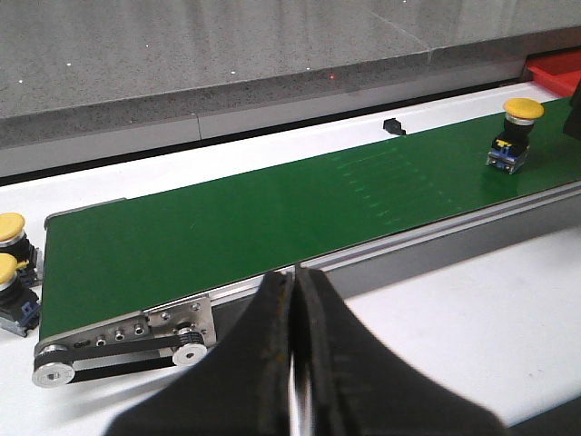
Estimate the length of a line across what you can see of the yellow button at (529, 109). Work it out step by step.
Actual span ≈ 3.9 cm
Edge pixels: (505, 109), (544, 109)
Span in the image = 544 − 505 = 39 px
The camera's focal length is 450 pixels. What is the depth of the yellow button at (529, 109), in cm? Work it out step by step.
Distance = focal length × actual span ÷ span in the image = 450 × 3.9 ÷ 39 = 45.0 cm
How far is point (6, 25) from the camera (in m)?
0.838
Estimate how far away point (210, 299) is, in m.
0.375
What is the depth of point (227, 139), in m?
0.695
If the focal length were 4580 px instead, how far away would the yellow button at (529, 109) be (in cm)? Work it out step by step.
Distance = focal length × actual span ÷ span in the image = 4580 × 3.9 ÷ 39 = 458.0 cm
